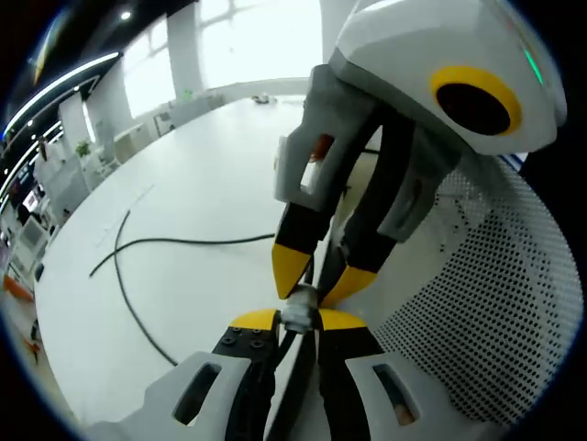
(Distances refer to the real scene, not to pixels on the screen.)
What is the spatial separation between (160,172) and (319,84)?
0.725m

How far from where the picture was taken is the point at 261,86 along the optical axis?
1982mm

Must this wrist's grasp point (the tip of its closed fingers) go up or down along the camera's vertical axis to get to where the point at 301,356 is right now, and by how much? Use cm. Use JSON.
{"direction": "down", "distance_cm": 10.3}

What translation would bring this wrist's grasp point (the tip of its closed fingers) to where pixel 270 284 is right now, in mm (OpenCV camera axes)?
(-41, 29, 147)

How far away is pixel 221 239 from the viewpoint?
1.072 ft

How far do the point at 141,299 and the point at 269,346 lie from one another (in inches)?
12.40

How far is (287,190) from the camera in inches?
3.27

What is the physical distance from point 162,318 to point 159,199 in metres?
0.350

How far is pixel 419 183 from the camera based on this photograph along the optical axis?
78mm

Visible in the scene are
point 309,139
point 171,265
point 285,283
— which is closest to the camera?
point 309,139

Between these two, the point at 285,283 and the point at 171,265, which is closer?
the point at 285,283

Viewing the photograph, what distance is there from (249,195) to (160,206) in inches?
9.98

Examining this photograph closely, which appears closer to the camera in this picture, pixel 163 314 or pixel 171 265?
pixel 163 314

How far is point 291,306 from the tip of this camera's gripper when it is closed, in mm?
11

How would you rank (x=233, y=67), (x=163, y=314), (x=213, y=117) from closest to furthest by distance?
(x=163, y=314) < (x=213, y=117) < (x=233, y=67)

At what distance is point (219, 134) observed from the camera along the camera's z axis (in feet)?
2.558

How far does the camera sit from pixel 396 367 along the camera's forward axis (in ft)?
0.150

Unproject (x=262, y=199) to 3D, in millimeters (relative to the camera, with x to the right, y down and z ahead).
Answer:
(-71, -47, 400)

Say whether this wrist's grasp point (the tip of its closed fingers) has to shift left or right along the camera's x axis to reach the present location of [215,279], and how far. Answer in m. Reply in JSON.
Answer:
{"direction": "left", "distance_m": 0.128}

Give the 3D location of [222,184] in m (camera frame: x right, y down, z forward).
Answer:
(-0.188, -0.096, 0.458)

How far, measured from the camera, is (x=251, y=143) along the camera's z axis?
0.643m

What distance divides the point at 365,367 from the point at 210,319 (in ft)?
0.784

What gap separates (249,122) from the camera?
88.7cm

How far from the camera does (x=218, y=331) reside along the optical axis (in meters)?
0.212

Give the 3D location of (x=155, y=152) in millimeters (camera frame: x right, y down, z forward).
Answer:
(-739, -368, 768)

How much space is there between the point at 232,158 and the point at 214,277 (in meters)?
0.415
